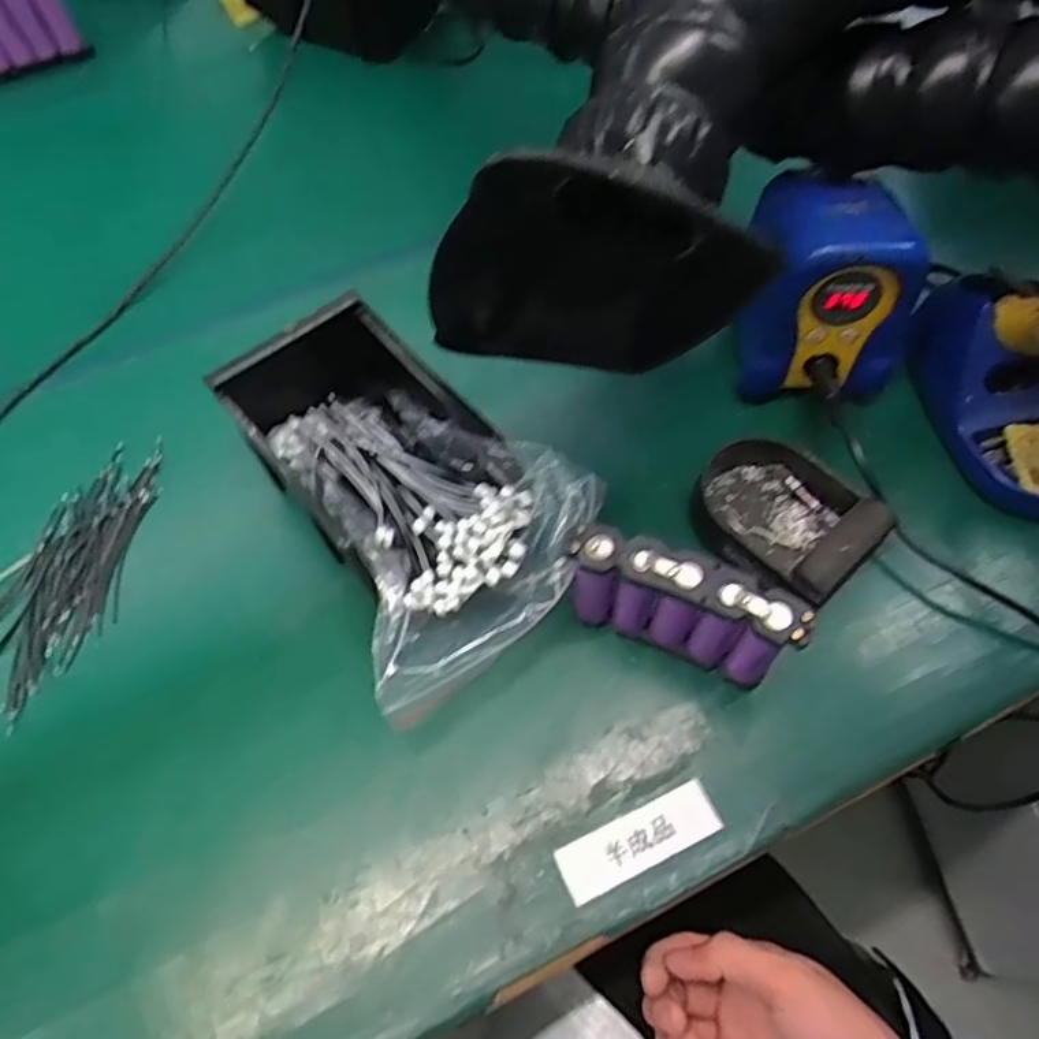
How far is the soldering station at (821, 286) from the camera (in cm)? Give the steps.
Endpoints: (851, 178), (851, 400)
Actual size: about 13.5 cm
Size in the image = 400 - 178 = 222 px
Focal length: about 760 px
Distance from the camera = focal length * actual size / size in the image = 760 * 13.5 / 222 = 46.2 cm
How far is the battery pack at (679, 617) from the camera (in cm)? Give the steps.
Endpoints: (575, 550), (806, 644)
Actual size: about 12.7 cm
Size in the image = sqrt((806 - 575)^2 + (644 - 550)^2) = 249 px
Distance from the camera = focal length * actual size / size in the image = 760 * 12.7 / 249 = 38.8 cm
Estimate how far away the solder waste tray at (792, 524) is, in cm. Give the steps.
Endpoints: (706, 465), (863, 565)
Actual size: about 10.8 cm
Size in the image = sqrt((863 - 706)^2 + (565 - 465)^2) = 186 px
Distance from the camera = focal length * actual size / size in the image = 760 * 10.8 / 186 = 44.1 cm
